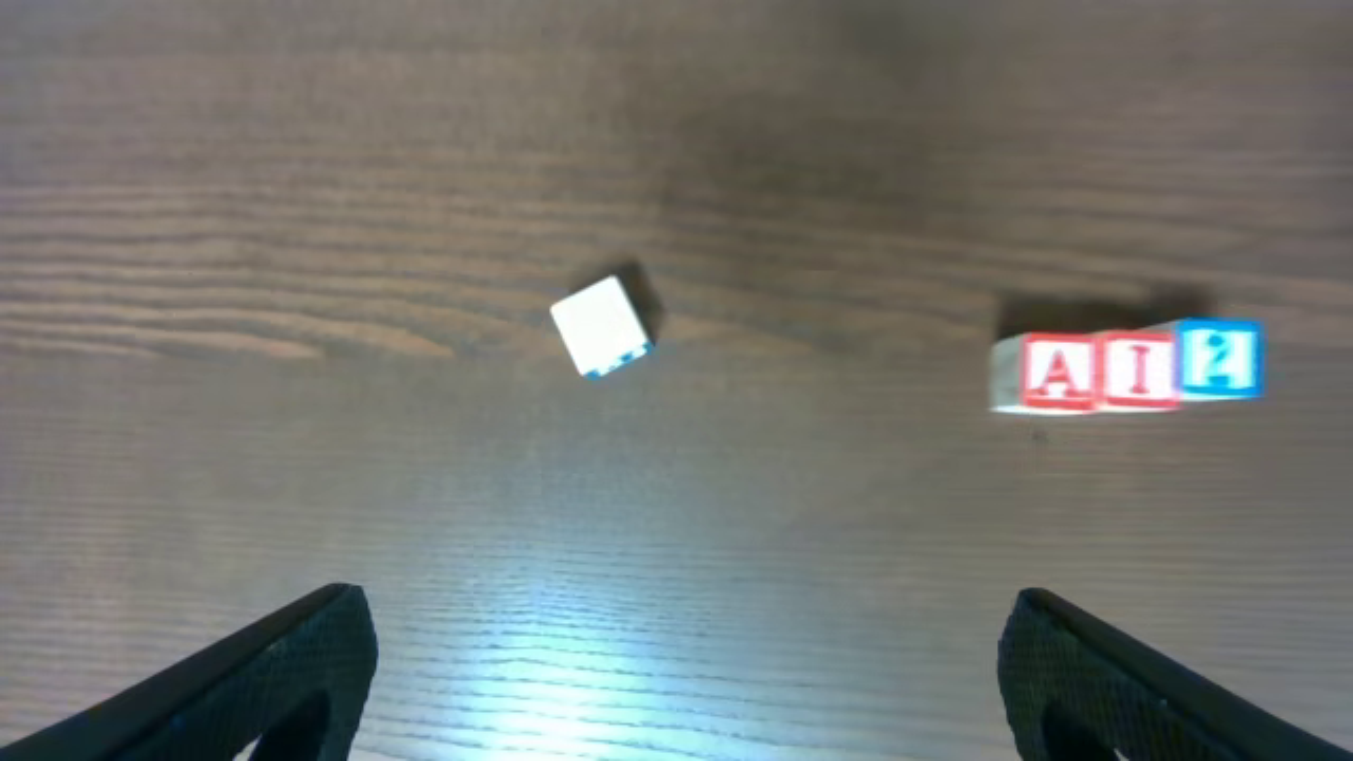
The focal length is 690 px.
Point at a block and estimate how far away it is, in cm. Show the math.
Location: (595, 316)
Opposite edges: (581, 291), (619, 366)
Size in pixels = sqrt((619 - 581)^2 + (366 - 291)^2) = 84 px
Physical size ≈ 3.4 cm
Depth = focal length * physical size / size in pixels = 690 * 3.4 / 84 = 27.9 cm
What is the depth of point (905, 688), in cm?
28.9
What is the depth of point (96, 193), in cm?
31.7
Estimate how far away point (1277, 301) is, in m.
0.296
